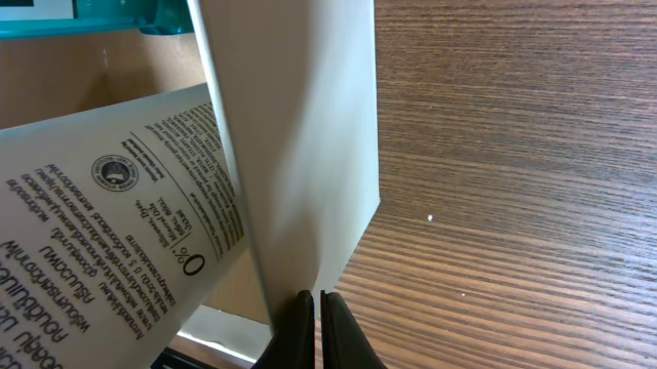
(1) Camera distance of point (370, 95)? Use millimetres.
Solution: 145 millimetres
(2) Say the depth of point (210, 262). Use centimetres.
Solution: 8 centimetres
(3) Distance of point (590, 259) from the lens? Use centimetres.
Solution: 15 centimetres
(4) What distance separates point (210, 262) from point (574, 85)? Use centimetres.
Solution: 14 centimetres
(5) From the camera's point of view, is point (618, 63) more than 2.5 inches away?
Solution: yes
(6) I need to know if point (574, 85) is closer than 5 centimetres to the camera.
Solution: no
